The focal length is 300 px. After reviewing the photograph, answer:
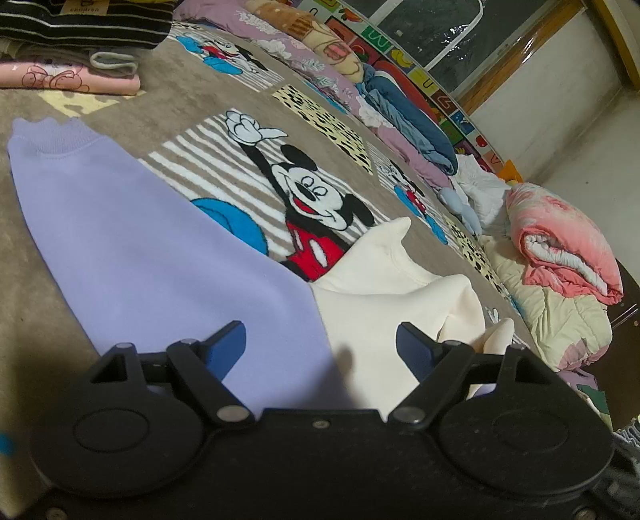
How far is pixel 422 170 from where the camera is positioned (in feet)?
3.860

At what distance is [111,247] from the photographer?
0.423ft

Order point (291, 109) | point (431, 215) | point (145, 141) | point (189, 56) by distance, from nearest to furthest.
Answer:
point (145, 141) < point (189, 56) < point (291, 109) < point (431, 215)

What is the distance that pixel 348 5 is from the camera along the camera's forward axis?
113.7cm

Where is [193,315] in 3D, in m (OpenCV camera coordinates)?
(-0.065, 0.030, 0.141)

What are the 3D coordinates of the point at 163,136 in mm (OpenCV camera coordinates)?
(-143, -109, 226)

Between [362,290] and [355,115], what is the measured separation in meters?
0.989

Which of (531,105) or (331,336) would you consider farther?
(531,105)

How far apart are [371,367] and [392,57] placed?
1.622 meters

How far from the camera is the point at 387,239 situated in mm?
317

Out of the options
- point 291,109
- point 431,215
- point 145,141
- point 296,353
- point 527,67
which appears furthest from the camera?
point 527,67

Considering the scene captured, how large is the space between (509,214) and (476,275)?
2.038 feet

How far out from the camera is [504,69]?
1.273 metres

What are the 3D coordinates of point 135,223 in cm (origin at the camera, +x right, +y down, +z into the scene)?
(-10.8, -2.0, 14.8)

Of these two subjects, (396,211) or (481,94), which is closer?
(396,211)

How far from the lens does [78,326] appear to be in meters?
0.097

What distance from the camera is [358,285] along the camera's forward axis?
0.820ft

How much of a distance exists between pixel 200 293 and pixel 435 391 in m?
0.127

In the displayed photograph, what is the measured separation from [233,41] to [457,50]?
1288 mm

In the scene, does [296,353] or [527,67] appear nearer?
[296,353]

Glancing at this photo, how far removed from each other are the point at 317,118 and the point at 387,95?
0.608 meters

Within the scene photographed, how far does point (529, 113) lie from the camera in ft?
4.608

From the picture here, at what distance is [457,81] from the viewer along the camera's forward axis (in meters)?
1.414
